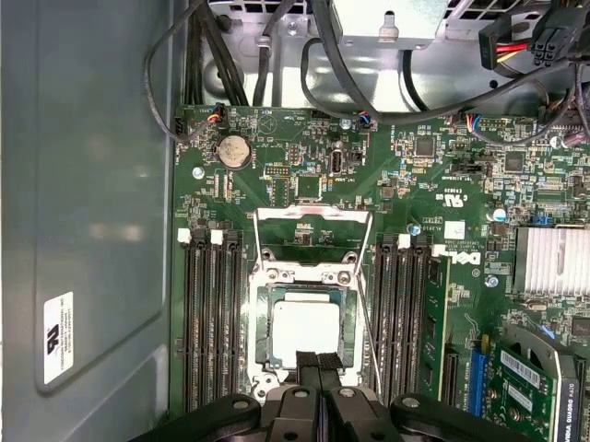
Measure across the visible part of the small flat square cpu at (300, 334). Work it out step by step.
Actual size ≈ 4.3 cm
Edge pixels: (271, 334), (338, 336)
Size in pixels = √((338 - 271)² + (336 - 334)²) = 67 px
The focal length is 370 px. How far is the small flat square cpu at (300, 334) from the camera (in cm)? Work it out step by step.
Distance from the camera = focal length · actual size / size in pixels = 370 · 4.3 / 67 = 23.7 cm
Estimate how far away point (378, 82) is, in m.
0.246
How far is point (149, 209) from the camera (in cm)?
21.1
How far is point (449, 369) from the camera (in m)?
0.233
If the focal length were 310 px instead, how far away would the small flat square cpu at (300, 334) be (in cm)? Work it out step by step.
Distance from the camera = focal length · actual size / size in pixels = 310 · 4.3 / 67 = 19.9 cm
